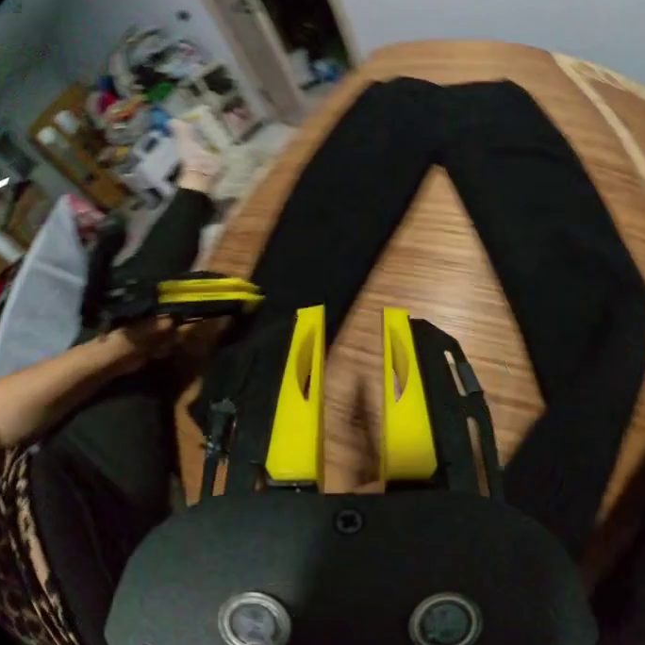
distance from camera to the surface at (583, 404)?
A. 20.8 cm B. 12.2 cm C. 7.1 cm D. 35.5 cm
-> A
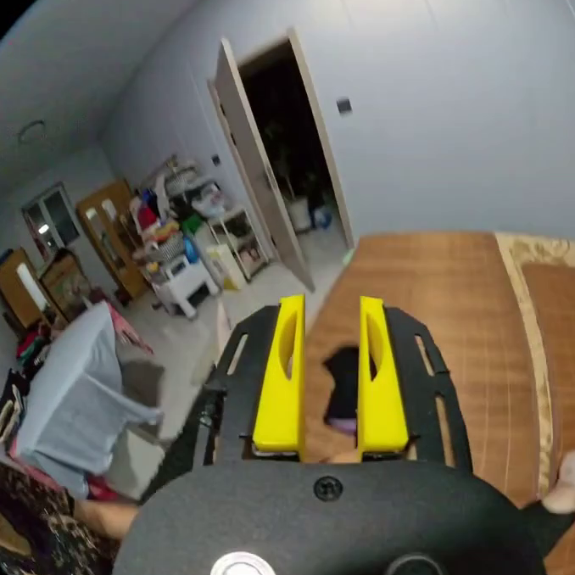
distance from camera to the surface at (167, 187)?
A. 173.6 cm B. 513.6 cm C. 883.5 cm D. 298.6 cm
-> D
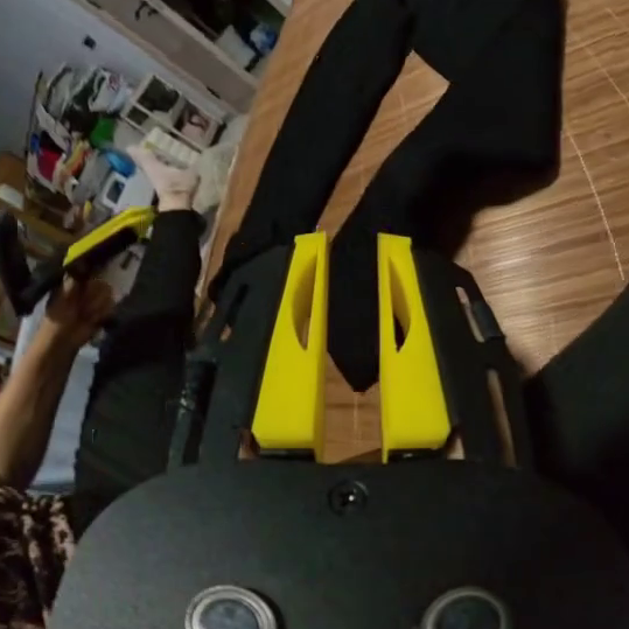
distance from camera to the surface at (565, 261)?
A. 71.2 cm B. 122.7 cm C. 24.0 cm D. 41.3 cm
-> C
